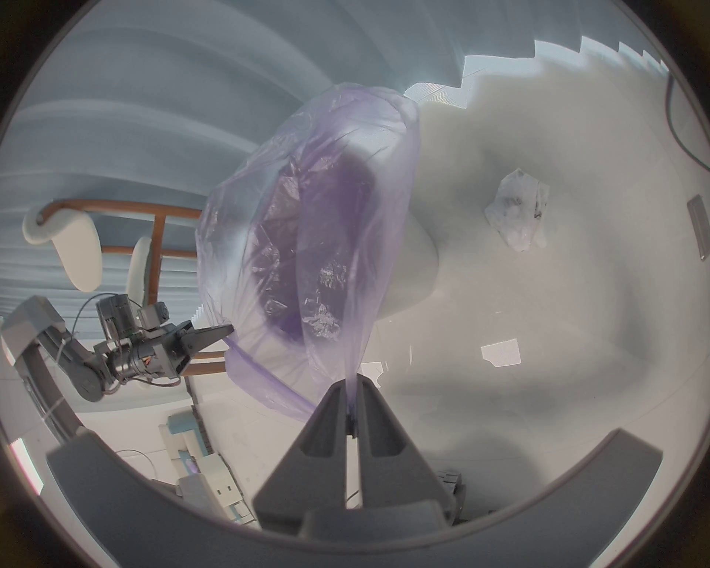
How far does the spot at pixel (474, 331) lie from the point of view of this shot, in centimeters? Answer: 31.5 cm
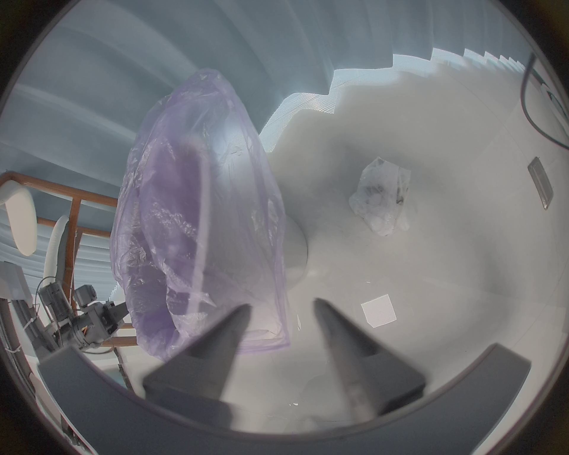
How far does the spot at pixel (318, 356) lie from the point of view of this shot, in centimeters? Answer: 26.8 cm
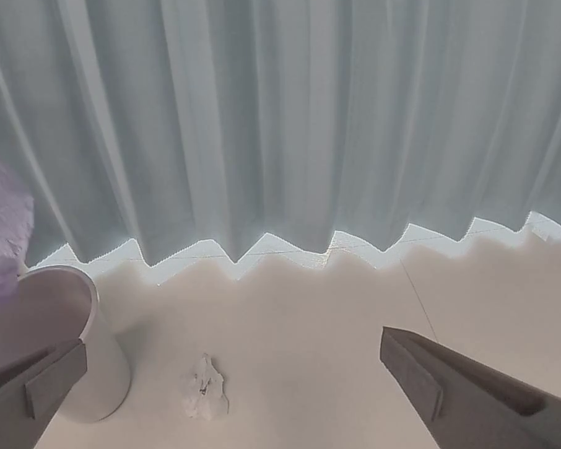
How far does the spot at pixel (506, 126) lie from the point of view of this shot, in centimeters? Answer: 68.3 cm
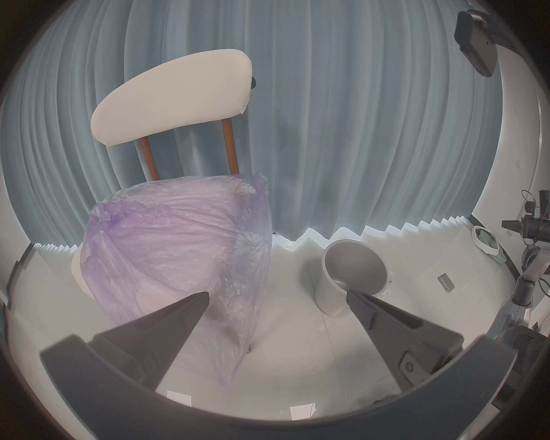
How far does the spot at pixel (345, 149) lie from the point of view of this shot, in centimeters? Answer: 58.0 cm
